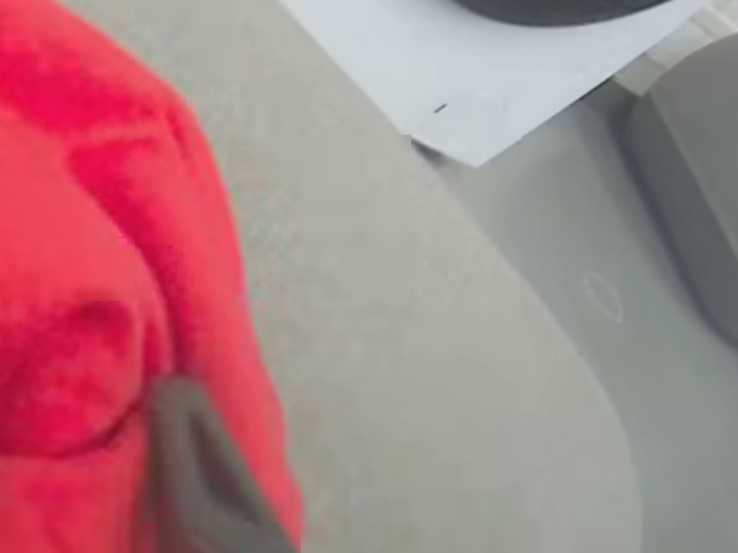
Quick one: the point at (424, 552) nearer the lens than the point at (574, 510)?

Yes

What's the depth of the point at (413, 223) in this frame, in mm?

402 mm

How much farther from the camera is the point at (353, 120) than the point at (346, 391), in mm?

124 mm

